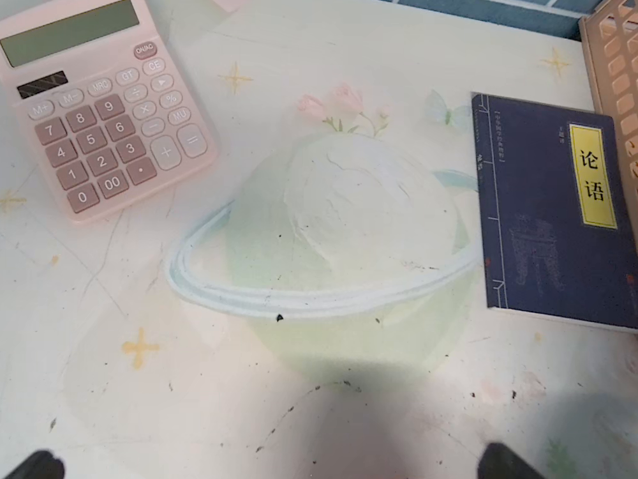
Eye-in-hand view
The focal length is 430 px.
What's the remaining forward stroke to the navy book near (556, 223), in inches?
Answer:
Measured along the approach axis, the fingertips are short of the navy book near (556, 223) by 9.9 in.
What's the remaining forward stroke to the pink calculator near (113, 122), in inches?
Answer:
Measured along the approach axis, the fingertips are short of the pink calculator near (113, 122) by 9.3 in.
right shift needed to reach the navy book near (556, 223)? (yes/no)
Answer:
Yes
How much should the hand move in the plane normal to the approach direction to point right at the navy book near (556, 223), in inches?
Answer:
To line the gripper up with the navy book near (556, 223) in its own frame, it should move 9.5 in right and 3.3 in down.
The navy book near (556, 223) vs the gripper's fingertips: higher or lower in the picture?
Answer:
The navy book near (556, 223) is higher in the picture.
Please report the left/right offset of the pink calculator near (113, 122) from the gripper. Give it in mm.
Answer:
In the left-right direction, the pink calculator near (113, 122) is displaced from the claw by 110 mm left.
